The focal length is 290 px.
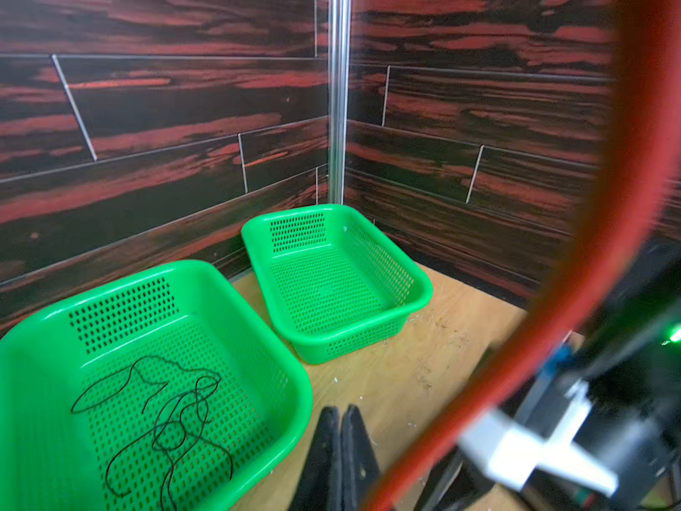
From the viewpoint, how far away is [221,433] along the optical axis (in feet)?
1.176

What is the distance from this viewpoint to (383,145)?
2.257ft

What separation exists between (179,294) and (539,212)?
26.37 inches

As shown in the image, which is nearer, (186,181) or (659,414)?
(659,414)

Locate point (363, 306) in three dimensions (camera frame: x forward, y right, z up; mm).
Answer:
(556, 46, -94)

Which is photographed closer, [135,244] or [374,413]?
[374,413]

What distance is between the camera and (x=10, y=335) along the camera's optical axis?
1.172ft

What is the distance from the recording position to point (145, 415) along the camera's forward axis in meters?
0.374

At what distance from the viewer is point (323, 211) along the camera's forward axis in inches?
27.23

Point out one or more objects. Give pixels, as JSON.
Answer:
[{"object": "blurred red band", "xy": [624, 177]}, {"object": "black cable", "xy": [164, 420]}]

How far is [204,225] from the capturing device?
54.9 cm

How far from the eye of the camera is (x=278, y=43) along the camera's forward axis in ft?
1.781

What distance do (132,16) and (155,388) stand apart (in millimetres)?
463

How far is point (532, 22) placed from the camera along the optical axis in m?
0.449

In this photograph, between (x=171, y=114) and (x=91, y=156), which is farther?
(x=171, y=114)

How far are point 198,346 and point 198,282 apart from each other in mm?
99

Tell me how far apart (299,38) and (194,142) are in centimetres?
29.8

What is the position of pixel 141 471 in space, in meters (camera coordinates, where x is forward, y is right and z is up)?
(0.325, -0.230, -0.233)
